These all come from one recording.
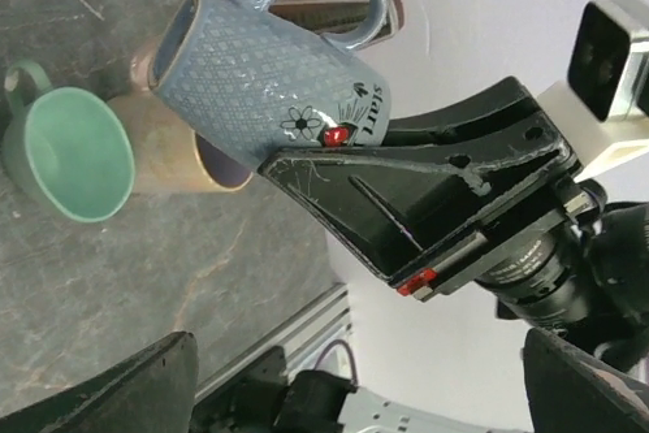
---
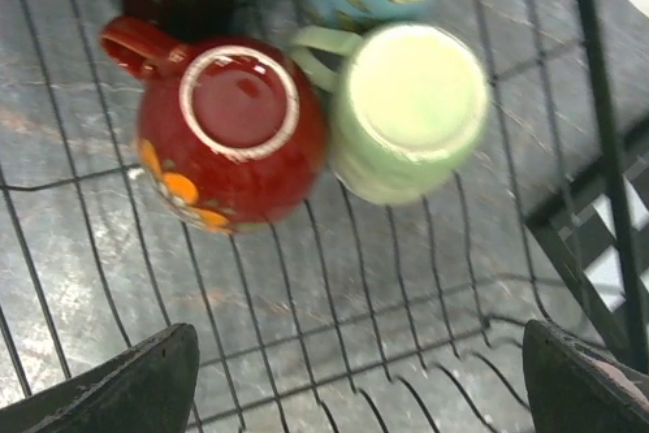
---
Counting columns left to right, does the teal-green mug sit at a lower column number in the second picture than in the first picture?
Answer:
No.
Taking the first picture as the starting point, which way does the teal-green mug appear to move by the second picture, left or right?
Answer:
Right.
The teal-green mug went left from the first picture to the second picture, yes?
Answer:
No.
